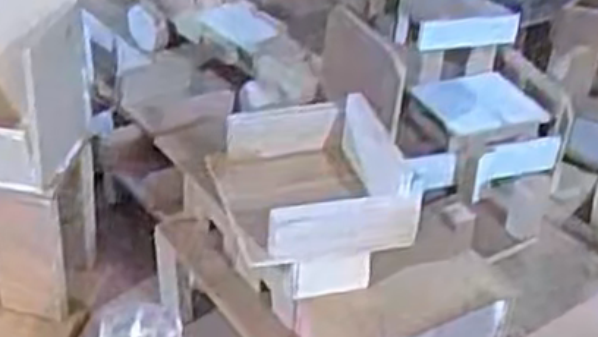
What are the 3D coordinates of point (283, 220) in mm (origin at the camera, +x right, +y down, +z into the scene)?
(-9, 28, 579)

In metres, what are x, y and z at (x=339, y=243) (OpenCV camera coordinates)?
(0.022, 0.042, 0.591)

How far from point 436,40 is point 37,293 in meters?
0.374

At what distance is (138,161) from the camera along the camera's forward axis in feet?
2.862

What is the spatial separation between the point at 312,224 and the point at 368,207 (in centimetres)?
3.1

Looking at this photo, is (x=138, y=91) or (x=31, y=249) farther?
(x=138, y=91)

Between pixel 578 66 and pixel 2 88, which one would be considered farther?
pixel 578 66

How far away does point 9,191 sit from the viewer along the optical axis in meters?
0.730

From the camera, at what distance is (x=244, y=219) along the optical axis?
2.054 feet

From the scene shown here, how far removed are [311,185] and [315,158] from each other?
0.029m

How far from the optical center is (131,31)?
1044 millimetres

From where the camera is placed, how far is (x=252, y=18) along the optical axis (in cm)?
96.9

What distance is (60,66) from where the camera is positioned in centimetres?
79.1

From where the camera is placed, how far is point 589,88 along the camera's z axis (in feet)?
3.311

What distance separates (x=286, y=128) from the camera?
26.43 inches

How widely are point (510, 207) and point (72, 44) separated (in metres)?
0.344

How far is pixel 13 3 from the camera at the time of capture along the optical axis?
2.547 feet

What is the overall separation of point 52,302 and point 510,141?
0.376 meters

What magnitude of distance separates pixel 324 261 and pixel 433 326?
2.78 inches

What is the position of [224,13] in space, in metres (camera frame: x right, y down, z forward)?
(-0.068, -0.141, 0.965)
